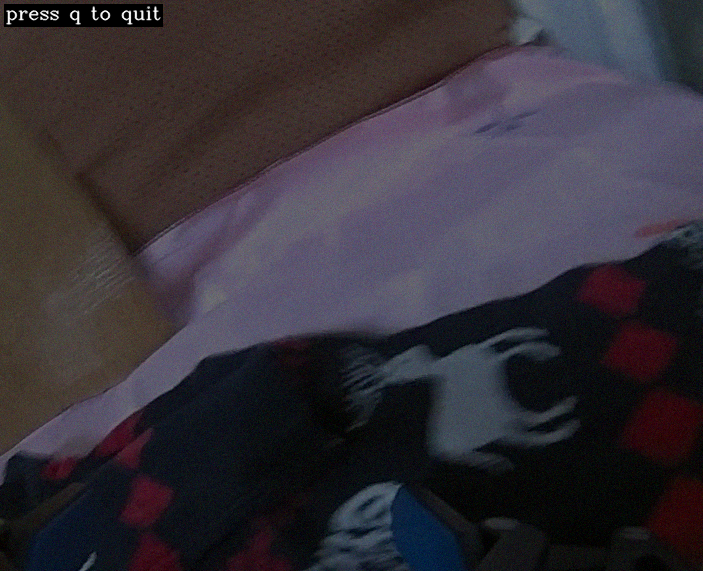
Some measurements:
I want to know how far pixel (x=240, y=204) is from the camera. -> 34.9 cm
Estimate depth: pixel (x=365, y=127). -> 36.3 cm
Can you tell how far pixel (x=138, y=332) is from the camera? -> 32.7 cm
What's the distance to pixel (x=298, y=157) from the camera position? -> 35.9 cm
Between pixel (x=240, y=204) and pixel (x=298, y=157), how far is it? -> 4.5 cm
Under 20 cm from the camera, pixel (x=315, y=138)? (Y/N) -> N
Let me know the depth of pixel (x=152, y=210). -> 33.6 cm
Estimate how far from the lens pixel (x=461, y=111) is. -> 36.3 cm
